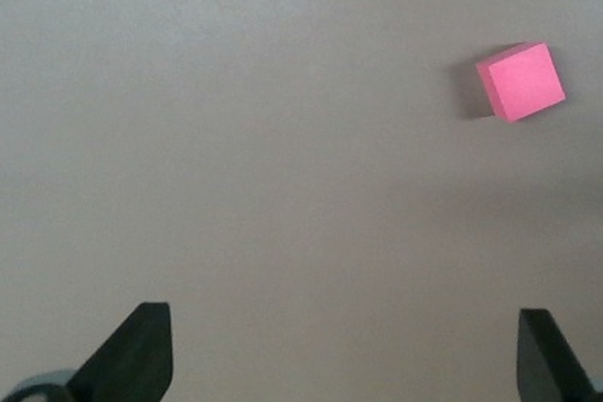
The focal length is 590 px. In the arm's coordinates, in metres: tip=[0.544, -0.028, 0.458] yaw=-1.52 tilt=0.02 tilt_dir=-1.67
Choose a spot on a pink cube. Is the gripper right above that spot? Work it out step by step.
Pink cube: pixel (521, 79)
Going straight down, the gripper lands at: (365, 137)
Gap right in the image ≈ 0.151 m
Gap up in the image ≈ 0.058 m
Image right, in the arm's axes = (cos(yaw), sin(yaw)) = (cos(-1.52), sin(-1.52)) = (0.051, -0.999)
Image up, in the arm's axes = (-sin(yaw), cos(yaw)) = (0.999, 0.051)
Move = gap right * image right + gap up * image up = 0.151 * (0.051, -0.999) + 0.058 * (0.999, 0.051) = (0.066, -0.148) m
Goal = tip + move = (0.544, -0.028) + (0.066, -0.148) = (0.610, -0.176) m
Length of the move = sqrt(0.066^2 + (-0.148)^2) = 0.162 m
Lined up (within 0.02 m)? 0.162 >= 0.02, so no
